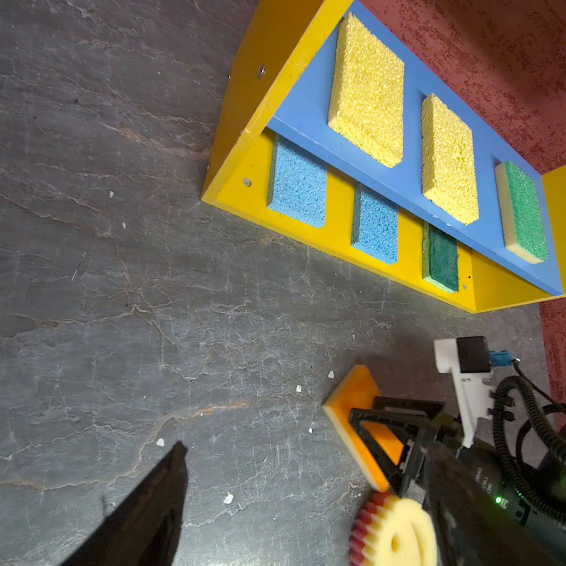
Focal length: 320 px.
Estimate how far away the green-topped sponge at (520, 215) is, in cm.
39.1
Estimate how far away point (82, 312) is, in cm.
26.0
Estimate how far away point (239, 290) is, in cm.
34.1
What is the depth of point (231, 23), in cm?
42.4
